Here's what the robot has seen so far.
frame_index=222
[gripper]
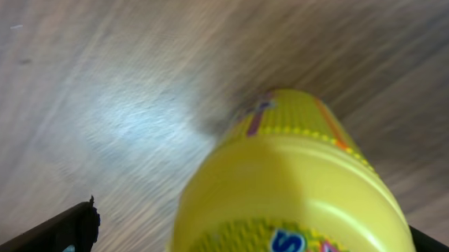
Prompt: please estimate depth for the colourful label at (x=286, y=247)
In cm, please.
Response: 4.9 centimeters

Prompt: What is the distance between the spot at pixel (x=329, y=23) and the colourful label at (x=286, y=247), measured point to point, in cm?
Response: 10.6 centimeters

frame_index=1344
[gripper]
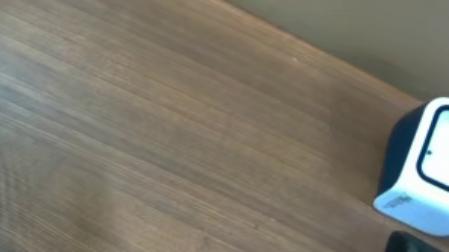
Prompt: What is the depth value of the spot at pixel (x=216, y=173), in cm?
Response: 54.6 centimeters

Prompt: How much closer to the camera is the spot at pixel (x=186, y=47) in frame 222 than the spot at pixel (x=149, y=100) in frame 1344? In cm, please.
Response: 41.7 centimeters

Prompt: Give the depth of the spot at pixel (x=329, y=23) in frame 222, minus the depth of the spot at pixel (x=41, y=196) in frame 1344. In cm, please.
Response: -35.9 centimeters

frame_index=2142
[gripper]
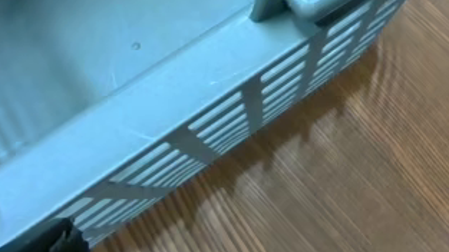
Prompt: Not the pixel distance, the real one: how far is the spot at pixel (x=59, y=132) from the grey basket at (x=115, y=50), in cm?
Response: 28.8 centimeters

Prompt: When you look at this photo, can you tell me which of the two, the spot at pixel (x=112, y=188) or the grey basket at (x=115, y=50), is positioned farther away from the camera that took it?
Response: the grey basket at (x=115, y=50)

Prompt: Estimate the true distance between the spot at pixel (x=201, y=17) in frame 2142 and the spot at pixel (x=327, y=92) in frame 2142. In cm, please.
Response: 12.3 centimeters

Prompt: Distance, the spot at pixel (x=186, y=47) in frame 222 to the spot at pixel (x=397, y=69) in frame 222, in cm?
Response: 10.4 centimeters

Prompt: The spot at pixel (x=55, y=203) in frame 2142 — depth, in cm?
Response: 11.3 centimeters

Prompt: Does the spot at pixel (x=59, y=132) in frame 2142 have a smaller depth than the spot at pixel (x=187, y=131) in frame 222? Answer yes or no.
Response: yes

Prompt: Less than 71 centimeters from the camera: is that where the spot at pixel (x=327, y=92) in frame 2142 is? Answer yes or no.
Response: yes

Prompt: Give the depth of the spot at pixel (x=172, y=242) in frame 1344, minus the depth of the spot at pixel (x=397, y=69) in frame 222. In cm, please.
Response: 38.5 centimeters

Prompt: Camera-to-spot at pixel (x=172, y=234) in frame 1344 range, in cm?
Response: 50.5 centimeters

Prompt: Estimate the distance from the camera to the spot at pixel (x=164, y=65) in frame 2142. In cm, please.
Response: 11.6 centimeters

